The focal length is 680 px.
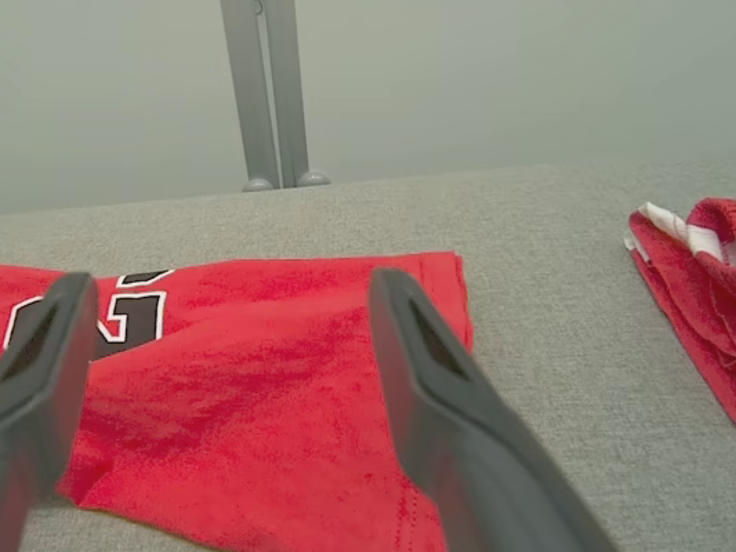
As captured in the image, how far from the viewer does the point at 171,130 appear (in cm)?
76.3

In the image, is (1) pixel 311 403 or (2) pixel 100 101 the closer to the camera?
(1) pixel 311 403

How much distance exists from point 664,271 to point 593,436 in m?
0.113

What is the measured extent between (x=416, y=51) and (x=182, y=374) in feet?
1.849

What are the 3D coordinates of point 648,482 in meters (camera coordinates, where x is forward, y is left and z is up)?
(0.281, -0.099, -0.075)

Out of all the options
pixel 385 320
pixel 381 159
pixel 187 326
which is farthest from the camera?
pixel 381 159

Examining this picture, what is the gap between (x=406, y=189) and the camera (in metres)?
0.494

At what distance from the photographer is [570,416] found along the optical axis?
1.003ft

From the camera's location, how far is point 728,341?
0.329 m

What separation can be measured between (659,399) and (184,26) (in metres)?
0.589

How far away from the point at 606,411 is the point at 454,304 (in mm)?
73

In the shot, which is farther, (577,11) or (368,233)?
(577,11)

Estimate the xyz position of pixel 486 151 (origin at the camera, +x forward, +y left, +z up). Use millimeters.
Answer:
(815, -130, 142)

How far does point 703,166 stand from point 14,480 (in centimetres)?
52.3

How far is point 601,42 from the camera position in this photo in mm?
758

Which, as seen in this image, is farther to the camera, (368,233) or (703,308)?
(368,233)

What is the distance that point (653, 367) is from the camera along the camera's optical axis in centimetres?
33.0

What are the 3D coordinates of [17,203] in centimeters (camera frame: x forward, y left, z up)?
(78.9, 43.7, 8.9)

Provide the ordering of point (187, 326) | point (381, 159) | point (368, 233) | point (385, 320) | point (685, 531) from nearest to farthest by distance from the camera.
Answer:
1. point (385, 320)
2. point (685, 531)
3. point (187, 326)
4. point (368, 233)
5. point (381, 159)

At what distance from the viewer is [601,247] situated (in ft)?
1.358

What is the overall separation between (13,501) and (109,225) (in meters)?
0.426

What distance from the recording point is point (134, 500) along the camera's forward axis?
0.851 feet

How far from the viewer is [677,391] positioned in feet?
1.042
